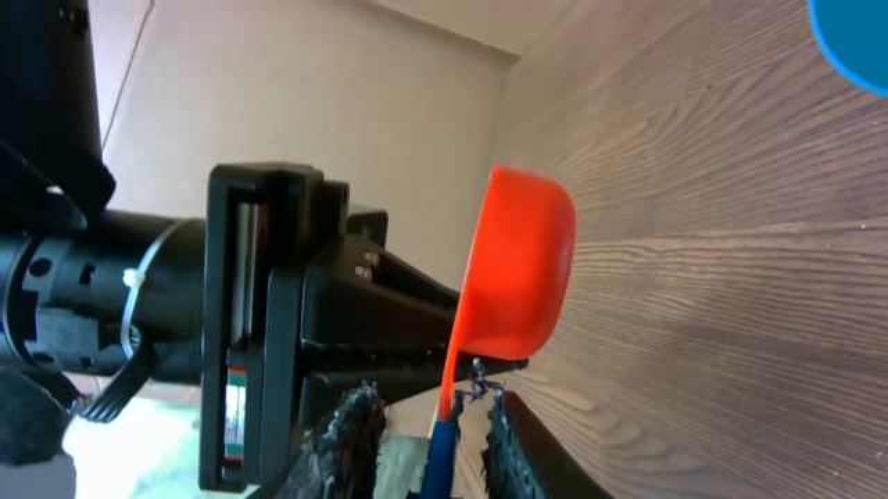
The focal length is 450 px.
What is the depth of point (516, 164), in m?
0.76
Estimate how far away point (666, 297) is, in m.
0.37
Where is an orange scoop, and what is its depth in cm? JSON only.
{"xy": [525, 233], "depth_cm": 12.0}
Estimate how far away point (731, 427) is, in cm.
29.1
